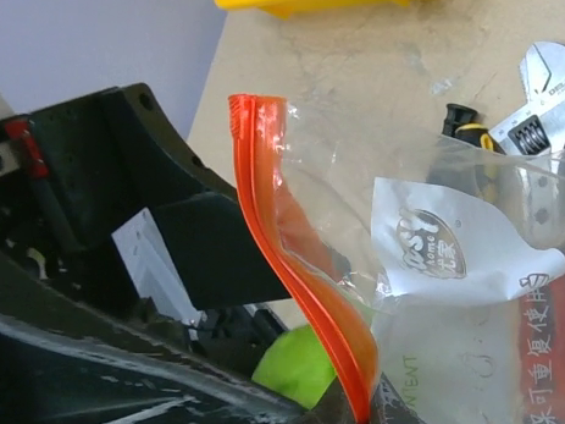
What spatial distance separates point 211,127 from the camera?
0.628m

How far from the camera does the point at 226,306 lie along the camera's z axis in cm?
24.5

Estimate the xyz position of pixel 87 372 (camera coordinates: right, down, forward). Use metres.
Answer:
(-0.050, 0.042, 0.145)

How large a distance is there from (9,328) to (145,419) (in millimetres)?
42

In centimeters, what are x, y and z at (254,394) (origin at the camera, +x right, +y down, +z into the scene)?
(-0.7, 4.9, 14.1)

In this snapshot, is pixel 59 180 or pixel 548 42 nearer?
pixel 59 180

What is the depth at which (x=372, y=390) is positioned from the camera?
4.48 inches

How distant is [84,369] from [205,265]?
0.098 meters

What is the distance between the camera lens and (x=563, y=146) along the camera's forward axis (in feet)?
0.951

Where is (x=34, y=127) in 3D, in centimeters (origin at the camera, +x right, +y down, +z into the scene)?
(-7.9, -2.7, 18.9)

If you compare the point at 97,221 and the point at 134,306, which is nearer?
the point at 97,221

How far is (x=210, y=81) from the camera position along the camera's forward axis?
0.640 meters

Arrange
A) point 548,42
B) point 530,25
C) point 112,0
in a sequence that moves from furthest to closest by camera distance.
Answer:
point 112,0 > point 530,25 > point 548,42

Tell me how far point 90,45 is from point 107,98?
41.8 cm

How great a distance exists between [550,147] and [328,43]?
244 mm

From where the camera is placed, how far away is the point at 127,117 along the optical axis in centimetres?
22.3

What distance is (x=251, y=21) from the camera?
0.581m

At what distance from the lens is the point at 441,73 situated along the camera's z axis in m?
0.378

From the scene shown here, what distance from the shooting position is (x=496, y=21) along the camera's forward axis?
0.346m

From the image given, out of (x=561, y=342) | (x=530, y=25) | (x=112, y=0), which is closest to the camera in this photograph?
(x=561, y=342)

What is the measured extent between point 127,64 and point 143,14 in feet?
0.185

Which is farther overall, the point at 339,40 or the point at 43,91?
the point at 43,91

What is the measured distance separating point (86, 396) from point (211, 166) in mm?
484
